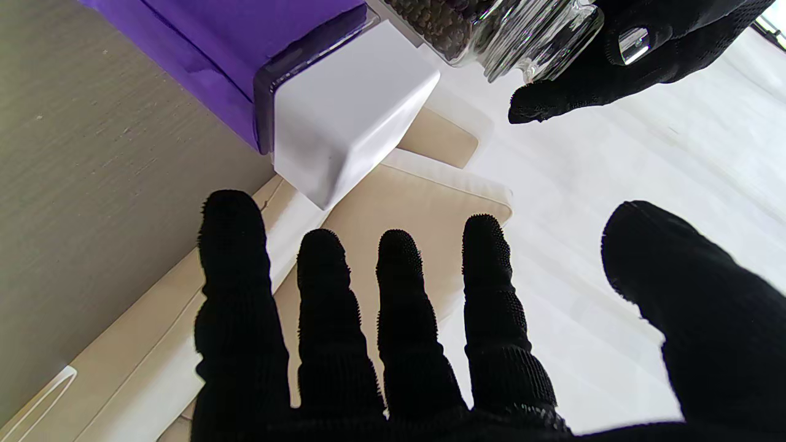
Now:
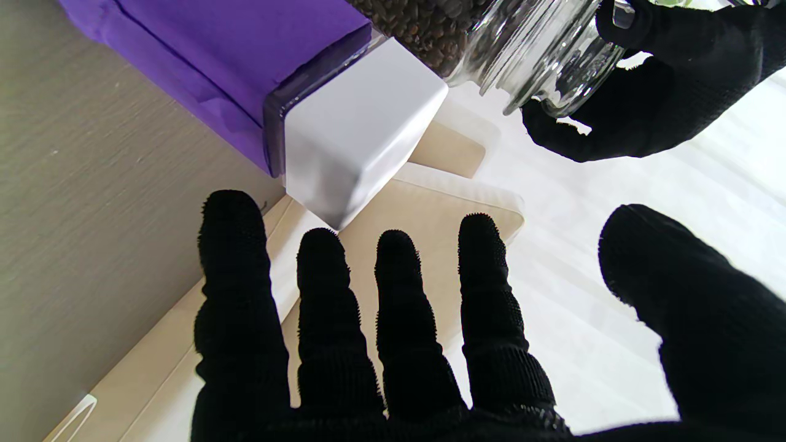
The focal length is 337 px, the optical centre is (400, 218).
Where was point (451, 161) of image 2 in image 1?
[443, 150]
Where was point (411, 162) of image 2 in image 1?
[403, 149]
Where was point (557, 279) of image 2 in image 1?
[540, 272]
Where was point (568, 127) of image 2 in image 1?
moved
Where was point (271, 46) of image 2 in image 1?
[265, 20]
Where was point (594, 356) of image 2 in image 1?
[571, 348]
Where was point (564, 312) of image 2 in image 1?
[545, 303]
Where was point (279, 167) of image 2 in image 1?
[268, 144]
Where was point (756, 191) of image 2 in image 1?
[738, 196]
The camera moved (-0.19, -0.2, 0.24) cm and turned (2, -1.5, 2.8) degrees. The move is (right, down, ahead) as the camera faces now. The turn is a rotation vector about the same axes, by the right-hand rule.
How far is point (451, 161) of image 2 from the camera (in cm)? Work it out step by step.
In image 1: (443, 150)
Lens distortion: small
Corrected for the turn = (443, 150) rotated by (-2, 1.5, -2.8) degrees = (449, 160)
Shift in x = 449 − 451 = -2 px, too small to triangulate
Depth ≈ 50.1 cm
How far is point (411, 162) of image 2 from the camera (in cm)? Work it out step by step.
In image 1: (403, 149)
Lens distortion: small
Corrected for the turn = (403, 149) rotated by (-2, 1.5, -2.8) degrees = (409, 161)
Shift in x = 409 − 411 = -2 px, too small to triangulate
Depth ≈ 49.7 cm
